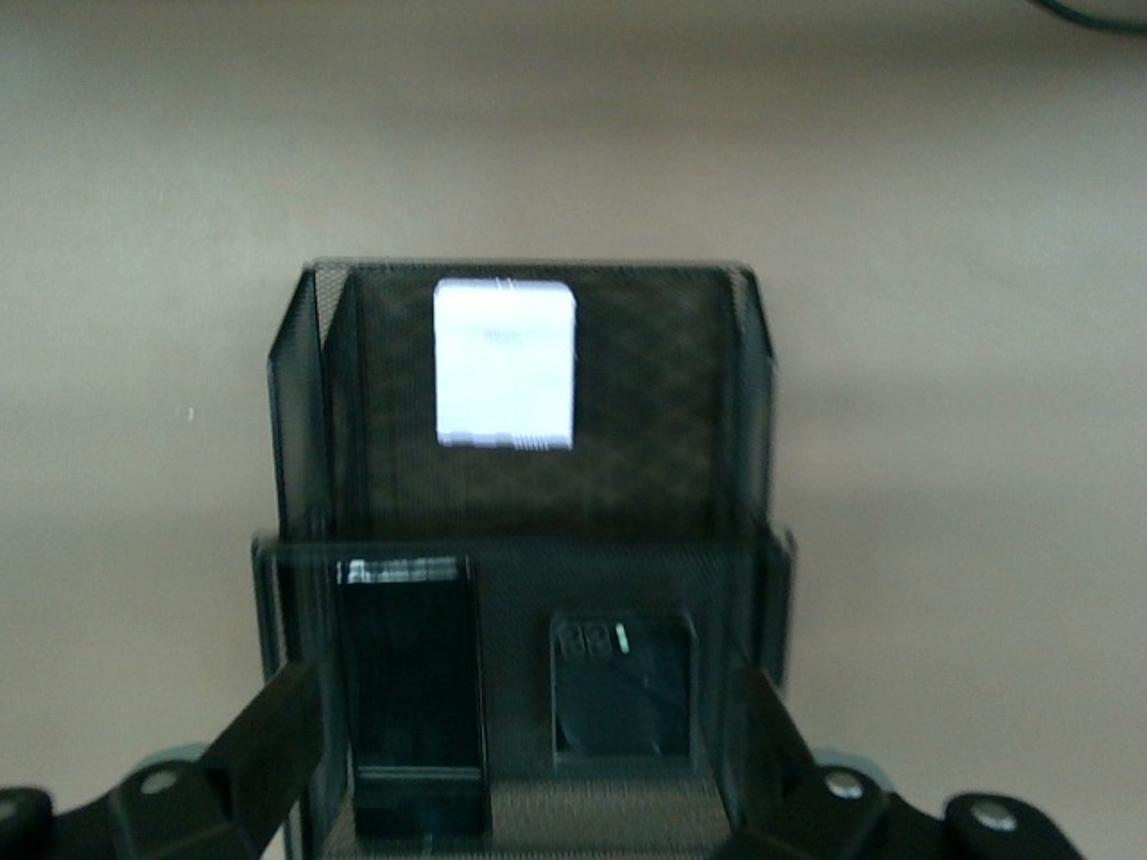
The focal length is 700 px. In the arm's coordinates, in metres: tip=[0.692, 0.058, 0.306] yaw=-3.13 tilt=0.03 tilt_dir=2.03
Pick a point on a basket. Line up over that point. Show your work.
Basket: at (529, 269)
Spot straight below the gripper: (551, 456)
Error right in the image ≈ -0.012 m
Error up in the image ≈ 0.123 m
Image right, in the arm's axes = (cos(yaw), sin(yaw)) = (cos(-3.13), sin(-3.13)) = (-1.000, -0.012)
Image up, in the arm's axes = (-sin(yaw), cos(yaw)) = (0.012, -1.000)
Move = error right × image right + error up × image up = -0.012 × (-1.000, -0.012) + 0.123 × (0.012, -1.000) = (0.013, -0.123) m
Target = tip + move = (0.692, 0.058) + (0.013, -0.123) = (0.705, -0.065) m
Length of the move = √(0.013² + (-0.123)²) = 0.124 m
Lined up before moving (within 0.02 m)? 0.124 ≥ 0.02, so no
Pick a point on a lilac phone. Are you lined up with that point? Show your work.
Lilac phone: at (504, 362)
Spot straight below the gripper: (551, 456)
Error right in the image ≈ -0.023 m
Error up in the image ≈ 0.067 m
Image right, in the arm's axes = (cos(yaw), sin(yaw)) = (cos(-3.13), sin(-3.13)) = (-1.000, -0.012)
Image up, in the arm's axes = (-sin(yaw), cos(yaw)) = (0.012, -1.000)
Move = error right × image right + error up × image up = -0.023 × (-1.000, -0.012) + 0.067 × (0.012, -1.000) = (0.024, -0.067) m
Target = tip + move = (0.692, 0.058) + (0.024, -0.067) = (0.716, -0.009) m
Length of the move = √(0.024² + (-0.067)²) = 0.071 m
Lined up (within 0.02 m)? 0.071 ≥ 0.02, so no
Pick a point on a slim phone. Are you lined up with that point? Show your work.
Slim phone: at (416, 690)
Spot straight below the gripper: (551, 456)
Error right in the image ≈ -0.067 m
Error up in the image ≈ -0.093 m
Image right, in the arm's axes = (cos(yaw), sin(yaw)) = (cos(-3.13), sin(-3.13)) = (-1.000, -0.012)
Image up, in the arm's axes = (-sin(yaw), cos(yaw)) = (0.012, -1.000)
Move = error right × image right + error up × image up = -0.067 × (-1.000, -0.012) + (-0.093) × (0.012, -1.000) = (0.066, 0.094) m
Target = tip + move = (0.692, 0.058) + (0.066, 0.094) = (0.758, 0.152) m
Length of the move = √(0.066² + 0.094²) = 0.115 m
Lined up (within 0.02 m)? 0.115 ≥ 0.02, so no
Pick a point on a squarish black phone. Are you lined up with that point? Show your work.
Squarish black phone: at (622, 685)
Spot straight below the gripper: (551, 456)
Error right in the image ≈ 0.036 m
Error up in the image ≈ -0.092 m
Image right, in the arm's axes = (cos(yaw), sin(yaw)) = (cos(-3.13), sin(-3.13)) = (-1.000, -0.012)
Image up, in the arm's axes = (-sin(yaw), cos(yaw)) = (0.012, -1.000)
Move = error right × image right + error up × image up = 0.036 × (-1.000, -0.012) + (-0.092) × (0.012, -1.000) = (-0.037, 0.092) m
Target = tip + move = (0.692, 0.058) + (-0.037, 0.092) = (0.655, 0.150) m
Length of the move = √((-0.037)² + 0.092²) = 0.099 m
Lined up (within 0.02 m)? 0.099 ≥ 0.02, so no
